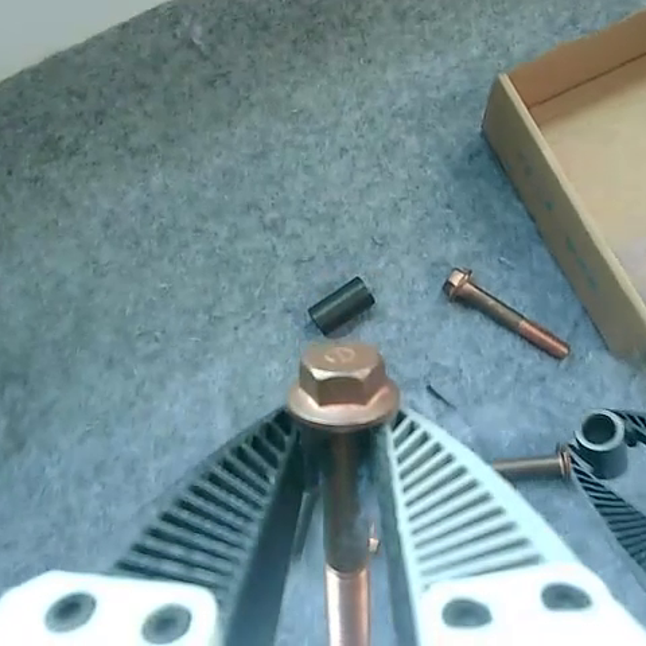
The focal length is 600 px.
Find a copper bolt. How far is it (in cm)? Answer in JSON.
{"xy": [459, 285], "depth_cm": 32.4}
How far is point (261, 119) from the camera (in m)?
0.375
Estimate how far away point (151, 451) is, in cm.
33.0
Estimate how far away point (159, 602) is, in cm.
7.2
